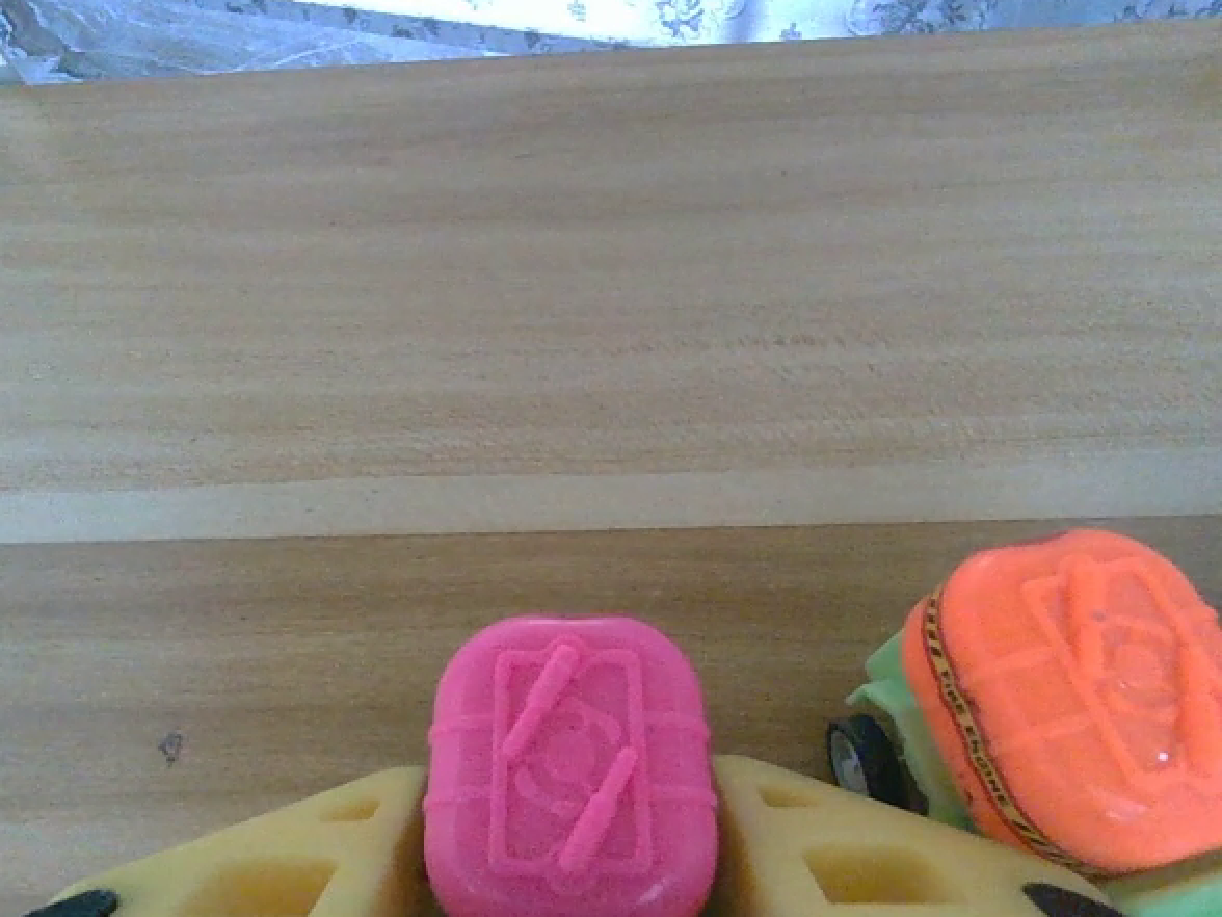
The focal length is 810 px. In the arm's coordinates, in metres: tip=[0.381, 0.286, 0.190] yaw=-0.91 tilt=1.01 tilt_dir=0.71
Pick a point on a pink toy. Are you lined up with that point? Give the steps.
Pink toy: at (570, 780)
Going straight down, the gripper lands at: (568, 801)
Offset right in the image ≈ 0.002 m
Offset up in the image ≈ -0.004 m
Image right, in the arm's axes = (cos(yaw), sin(yaw)) = (cos(-0.91), sin(-0.91)) = (0.614, -0.790)
Image up, in the arm's axes = (-sin(yaw), cos(yaw)) = (0.790, 0.614)
Move = offset right × image right + offset up × image up = 0.002 × (0.614, -0.790) + (-0.004) × (0.790, 0.614) = (-0.002, -0.004) m
Target = tip + move = (0.381, 0.286) + (-0.002, -0.004) = (0.379, 0.282) m
Length of the move = √((-0.002)² + (-0.004)²) = 0.004 m
Lined up (within 0.02 m)? 0.004 < 0.02, so yes
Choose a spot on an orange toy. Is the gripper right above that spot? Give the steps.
Orange toy: at (1081, 701)
Going straight down, the gripper lands at: (568, 801)
Offset right in the image ≈ 0.045 m
Offset up in the image ≈ 0.001 m
Image right, in the arm's axes = (cos(yaw), sin(yaw)) = (cos(-0.91), sin(-0.91)) = (0.614, -0.790)
Image up, in the arm's axes = (-sin(yaw), cos(yaw)) = (0.790, 0.614)
Move = offset right × image right + offset up × image up = 0.045 × (0.614, -0.790) + 0.001 × (0.790, 0.614) = (0.028, -0.035) m
Target = tip + move = (0.381, 0.286) + (0.028, -0.035) = (0.409, 0.251) m
Length of the move = √(0.028² + (-0.035)²) = 0.045 m
Lined up (within 0.02 m)? 0.045 ≥ 0.02, so no
